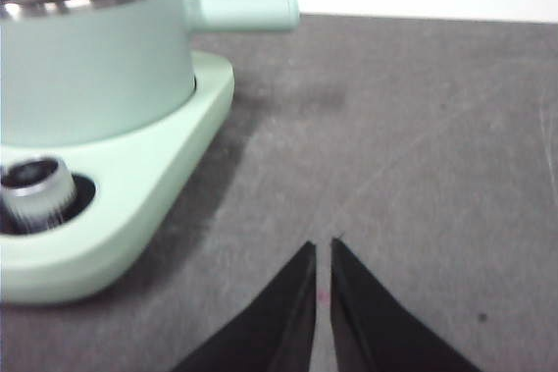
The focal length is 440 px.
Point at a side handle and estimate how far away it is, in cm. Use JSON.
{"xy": [271, 11], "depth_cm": 32.9}
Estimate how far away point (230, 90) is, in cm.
37.2
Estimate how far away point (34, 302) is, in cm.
21.8
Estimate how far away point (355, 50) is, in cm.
57.2
